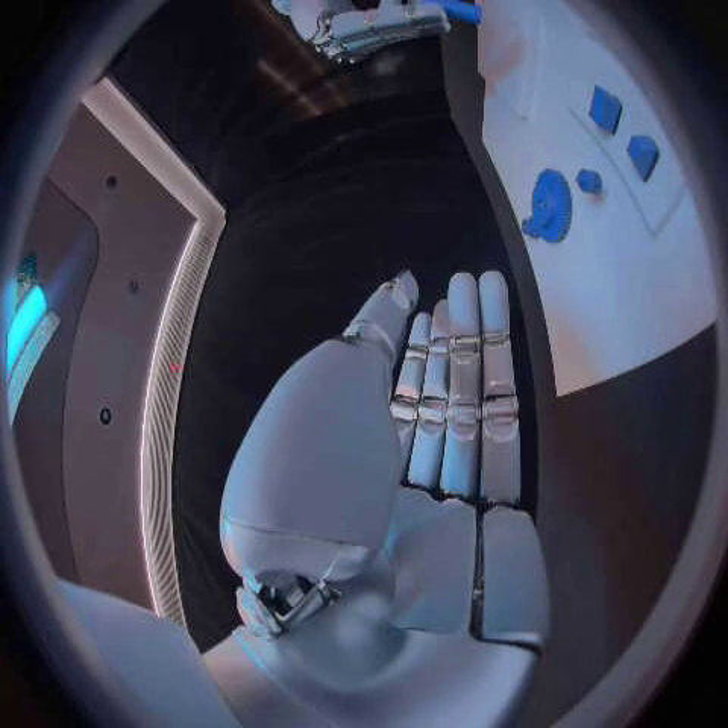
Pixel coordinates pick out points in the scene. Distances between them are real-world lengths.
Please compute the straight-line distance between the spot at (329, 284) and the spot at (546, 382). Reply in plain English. The segment joining the spot at (329, 284) and the spot at (546, 382) has a length of 77.4 centimetres.
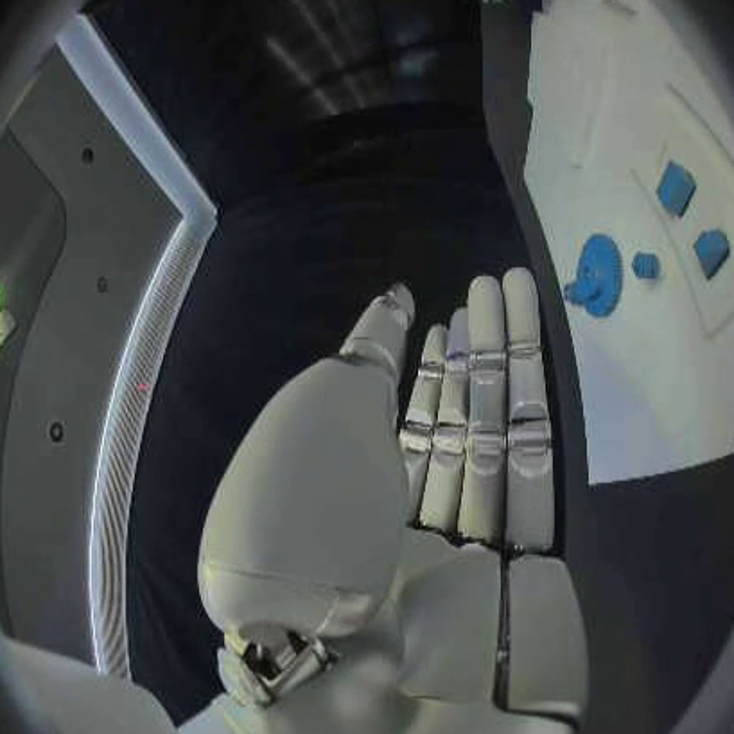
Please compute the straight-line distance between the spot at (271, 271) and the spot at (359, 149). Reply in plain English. The segment joining the spot at (271, 271) and the spot at (359, 149) has a length of 72.1 centimetres.
